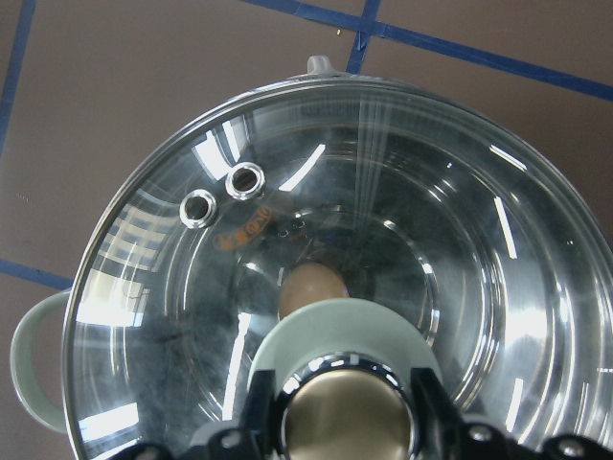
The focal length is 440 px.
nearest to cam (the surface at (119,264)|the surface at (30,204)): The surface at (119,264)
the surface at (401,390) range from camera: 0.127 m
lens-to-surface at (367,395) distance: 0.125 m
